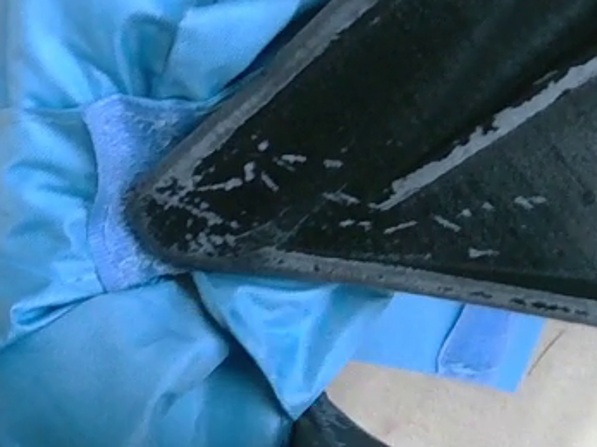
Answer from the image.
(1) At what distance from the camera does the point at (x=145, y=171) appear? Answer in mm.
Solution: Roughly 115 millimetres
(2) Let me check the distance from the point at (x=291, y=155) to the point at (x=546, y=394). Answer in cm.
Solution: Roughly 15.4 centimetres
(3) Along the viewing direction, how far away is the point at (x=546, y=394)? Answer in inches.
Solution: Roughly 9.0 inches
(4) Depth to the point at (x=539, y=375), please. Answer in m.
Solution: Roughly 0.226 metres
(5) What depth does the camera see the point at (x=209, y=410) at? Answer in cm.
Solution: Roughly 11.9 centimetres
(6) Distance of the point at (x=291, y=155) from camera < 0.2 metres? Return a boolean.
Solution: True
